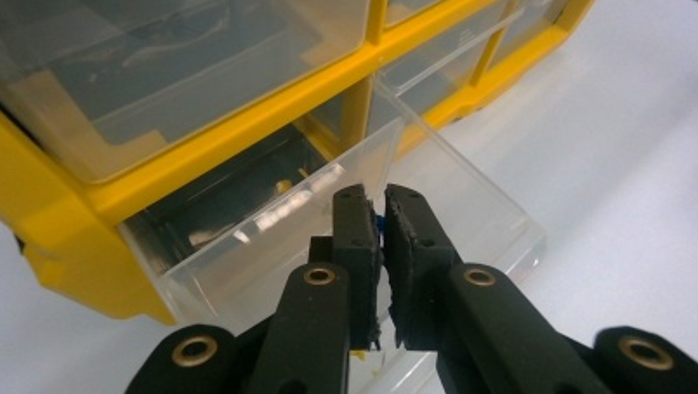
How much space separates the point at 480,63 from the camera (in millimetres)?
266

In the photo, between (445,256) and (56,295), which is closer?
(445,256)

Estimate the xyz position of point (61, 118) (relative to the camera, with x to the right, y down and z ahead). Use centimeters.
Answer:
(-7.2, -2.0, 9.2)

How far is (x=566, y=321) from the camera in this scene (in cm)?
22.8

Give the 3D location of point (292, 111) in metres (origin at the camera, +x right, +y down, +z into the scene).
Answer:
(-0.022, -0.033, 0.145)

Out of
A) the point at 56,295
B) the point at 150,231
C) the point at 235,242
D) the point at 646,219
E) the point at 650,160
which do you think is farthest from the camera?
the point at 650,160

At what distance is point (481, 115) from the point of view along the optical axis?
306mm

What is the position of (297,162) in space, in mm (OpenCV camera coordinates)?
(-33, -23, 244)

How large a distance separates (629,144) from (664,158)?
0.088 feet

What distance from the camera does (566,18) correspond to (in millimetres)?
322

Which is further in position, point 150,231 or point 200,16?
point 150,231

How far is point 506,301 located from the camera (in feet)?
0.215

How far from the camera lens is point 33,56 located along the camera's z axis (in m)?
0.079

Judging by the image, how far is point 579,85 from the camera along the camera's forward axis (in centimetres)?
33.1

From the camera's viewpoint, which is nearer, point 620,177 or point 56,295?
point 56,295

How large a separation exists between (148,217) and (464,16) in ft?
0.629

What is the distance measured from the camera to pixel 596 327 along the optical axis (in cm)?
22.8

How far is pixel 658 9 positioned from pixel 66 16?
1.716 ft

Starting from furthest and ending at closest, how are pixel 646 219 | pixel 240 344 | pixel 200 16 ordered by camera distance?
pixel 646 219
pixel 200 16
pixel 240 344

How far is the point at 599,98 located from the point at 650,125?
0.044 metres

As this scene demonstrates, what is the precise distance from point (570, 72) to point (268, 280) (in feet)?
1.043

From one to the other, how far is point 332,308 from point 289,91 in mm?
100

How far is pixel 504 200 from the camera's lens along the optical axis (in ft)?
0.473
